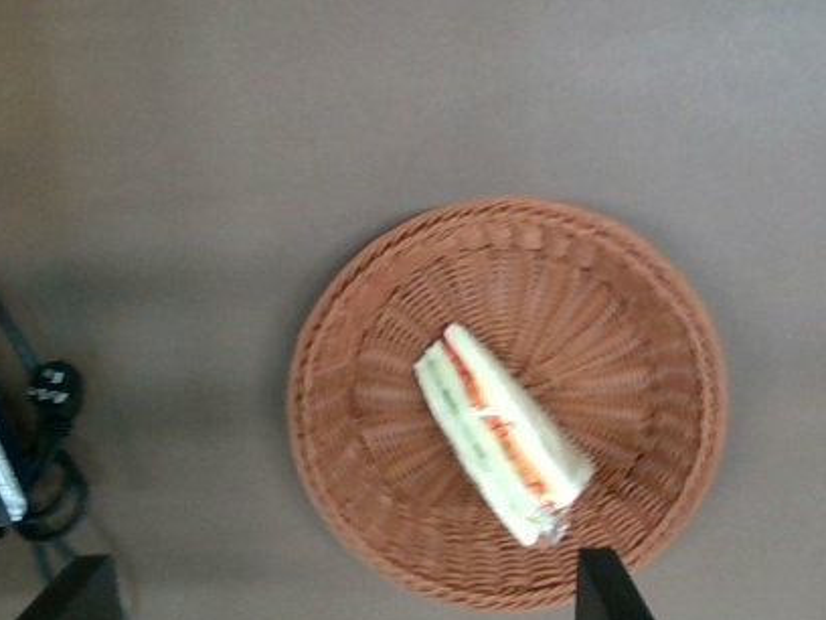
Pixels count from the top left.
Prompt: Which one's nearer, the sandwich or the round reddish-brown wicker basket?
[A] the round reddish-brown wicker basket
[B] the sandwich
Response: B

Prompt: the sandwich, width
[A] 100 millimeters
[B] 61 millimeters
Response: B

Prompt: Report the longest visible dimension of the sandwich.
[A] 143 millimeters
[B] 76 millimeters
[C] 268 millimeters
Response: A

